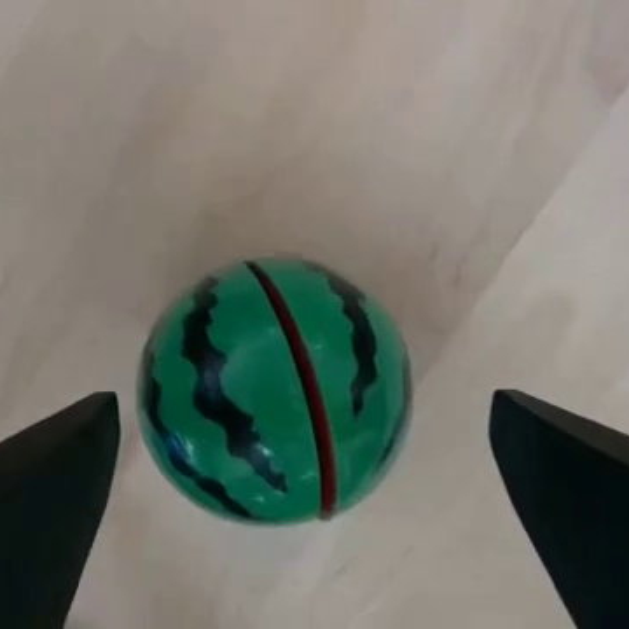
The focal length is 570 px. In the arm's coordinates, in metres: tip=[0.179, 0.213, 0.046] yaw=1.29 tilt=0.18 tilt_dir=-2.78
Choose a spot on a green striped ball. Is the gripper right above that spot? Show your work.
Green striped ball: pixel (278, 414)
Where the gripper would land: (297, 412)
Offset right in the image ≈ -0.003 m
Offset up in the image ≈ 0.002 m
Image right, in the arm's axes = (cos(yaw), sin(yaw)) = (cos(1.29), sin(1.29)) = (0.277, 0.961)
Image up, in the arm's axes = (-sin(yaw), cos(yaw)) = (-0.961, 0.277)
Move = offset right × image right + offset up × image up = -0.003 × (0.277, 0.961) + 0.002 × (-0.961, 0.277) = (-0.003, -0.002) m
Target = tip + move = (0.179, 0.213) + (-0.003, -0.002) = (0.176, 0.211) m
Distance to move = √((-0.003)² + (-0.002)²) = 0.004 m
Lined up (within 0.02 m)? 0.004 < 0.02, so yes
